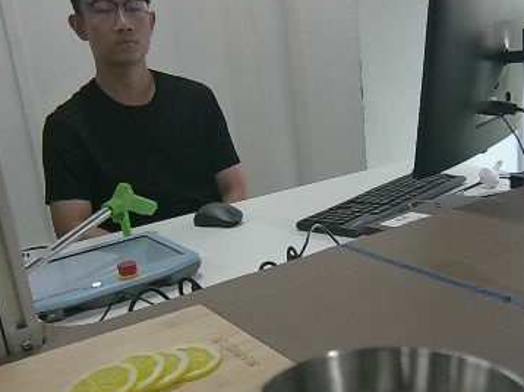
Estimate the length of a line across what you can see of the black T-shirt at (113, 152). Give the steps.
Real size ≈ 46.1 cm
Opposite edges: (42, 161), (229, 138)
Size in pixels = √((229 - 42)² + (161 - 138)²) = 188 px
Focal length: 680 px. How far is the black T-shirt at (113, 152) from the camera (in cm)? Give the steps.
Distance from the camera = focal length × real size / size in pixels = 680 × 46.1 / 188 = 166.7 cm
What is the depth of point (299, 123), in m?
2.673
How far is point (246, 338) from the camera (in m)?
0.583
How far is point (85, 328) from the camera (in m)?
0.660
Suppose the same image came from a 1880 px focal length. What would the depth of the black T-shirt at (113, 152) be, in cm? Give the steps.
Distance from the camera = focal length × real size / size in pixels = 1880 × 46.1 / 188 = 461.0 cm
